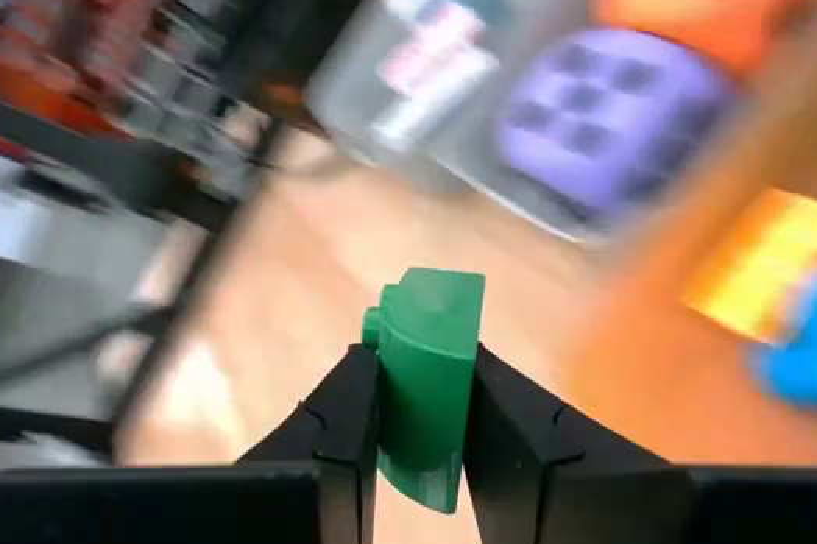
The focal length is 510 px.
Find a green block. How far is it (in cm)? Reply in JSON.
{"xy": [424, 384], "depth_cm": 8.4}
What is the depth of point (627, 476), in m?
0.044
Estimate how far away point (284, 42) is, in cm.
42.5
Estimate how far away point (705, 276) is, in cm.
23.0
